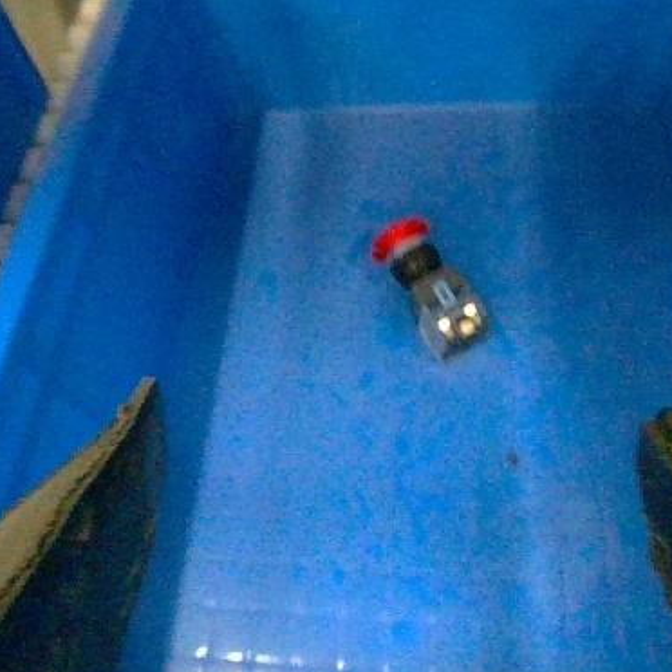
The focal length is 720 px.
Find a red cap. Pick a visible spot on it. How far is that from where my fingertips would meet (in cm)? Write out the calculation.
Where the fingertips would meet: at (400, 428), depth ≈ 10.0 cm
Red cap: at (412, 226), depth ≈ 42.2 cm
Forward = object depth - fingertip depth = 42.2 - 10.0 = 32.2 cm
Right of the fingertips ≈ 3.2 cm
Down from the fingertips ≈ -4.6 cm
Total distance = sqrt(forward^2 + right^2 + down^2) = sqrt(32.2^2 + 3.2^2 + (-4.6)^2) = 32.7 cm
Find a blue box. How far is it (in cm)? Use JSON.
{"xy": [362, 483], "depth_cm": 37.6}
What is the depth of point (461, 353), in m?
0.410
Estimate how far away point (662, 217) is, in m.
0.447
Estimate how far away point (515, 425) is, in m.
0.382
